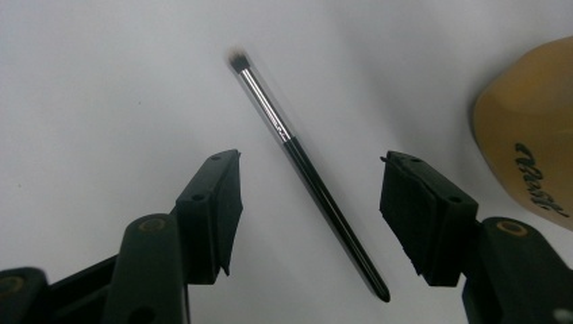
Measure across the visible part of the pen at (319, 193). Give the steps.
Physical span ≈ 15.4 cm
Endpoints: (233, 52), (386, 301)
Span in the image = √((386 - 233)² + (301 - 52)²) = 292 px
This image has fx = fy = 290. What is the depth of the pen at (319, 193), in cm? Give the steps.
Distance = focal length · physical span / span in the image = 290 · 15.4 / 292 = 15.3 cm
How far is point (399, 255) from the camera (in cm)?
15.8
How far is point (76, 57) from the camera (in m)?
0.146
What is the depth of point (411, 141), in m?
0.149
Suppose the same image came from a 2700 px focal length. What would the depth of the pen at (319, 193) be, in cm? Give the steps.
Distance = focal length · physical span / span in the image = 2700 · 15.4 / 292 = 142.4 cm
